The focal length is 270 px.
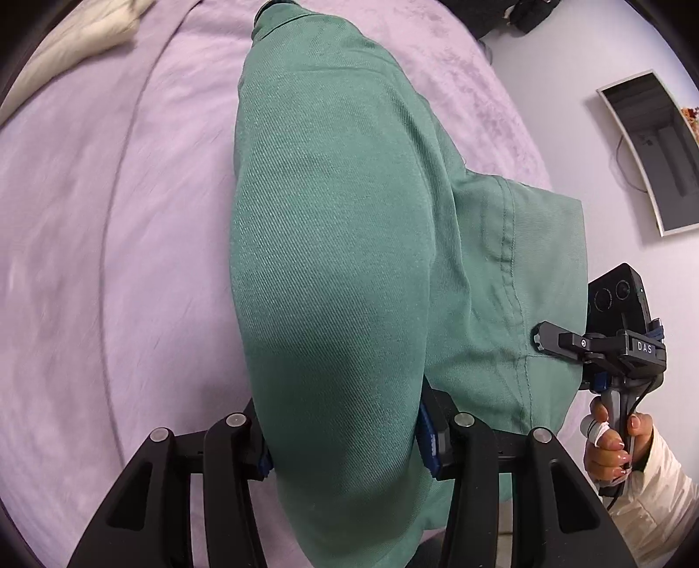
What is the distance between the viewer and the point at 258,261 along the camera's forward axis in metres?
0.07

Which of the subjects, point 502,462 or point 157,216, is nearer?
point 502,462

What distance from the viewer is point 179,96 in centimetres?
18.3

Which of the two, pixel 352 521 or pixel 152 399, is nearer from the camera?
pixel 352 521

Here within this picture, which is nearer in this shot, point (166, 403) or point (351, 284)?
point (351, 284)

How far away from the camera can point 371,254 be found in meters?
0.07

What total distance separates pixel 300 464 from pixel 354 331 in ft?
0.17

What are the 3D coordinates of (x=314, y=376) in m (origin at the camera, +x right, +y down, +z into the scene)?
(-0.010, 0.023, 0.073)

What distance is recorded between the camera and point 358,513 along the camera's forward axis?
0.08 meters

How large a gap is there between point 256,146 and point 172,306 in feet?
0.50

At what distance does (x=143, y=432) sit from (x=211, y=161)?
0.752ft

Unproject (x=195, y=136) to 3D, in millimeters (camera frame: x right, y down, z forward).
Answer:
(-143, -149, 188)

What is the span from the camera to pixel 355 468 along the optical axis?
0.08m

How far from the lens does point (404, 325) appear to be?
0.08m

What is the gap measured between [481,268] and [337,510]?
0.20 m

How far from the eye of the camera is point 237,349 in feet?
0.62

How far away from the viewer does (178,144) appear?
18.0cm
